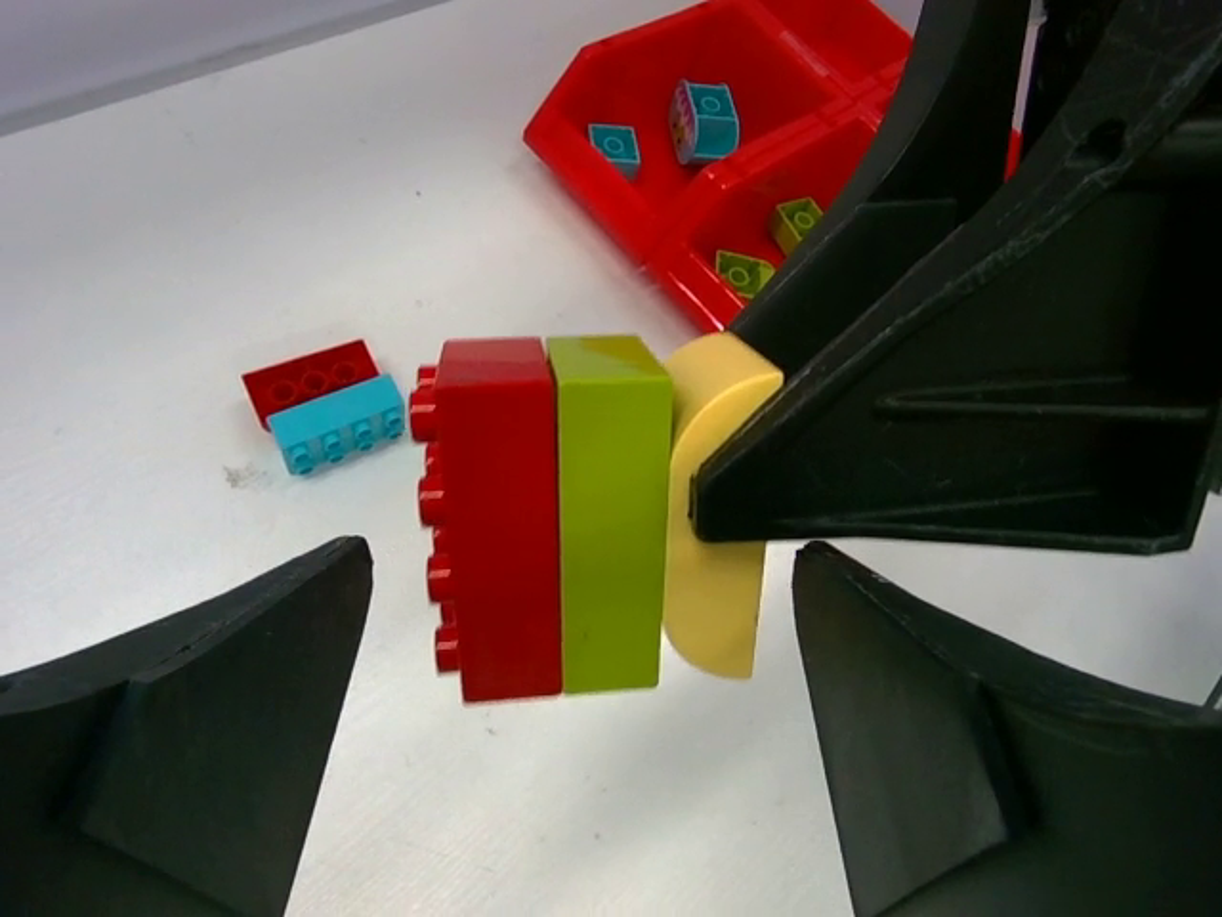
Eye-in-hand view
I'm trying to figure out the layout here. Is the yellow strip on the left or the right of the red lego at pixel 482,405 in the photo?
Right.
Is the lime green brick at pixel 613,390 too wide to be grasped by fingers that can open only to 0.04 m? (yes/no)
No.
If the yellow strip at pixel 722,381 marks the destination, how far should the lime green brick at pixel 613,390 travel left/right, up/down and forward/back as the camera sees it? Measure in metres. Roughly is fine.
Right: 0.02 m; up: 0.00 m; forward: 0.01 m.
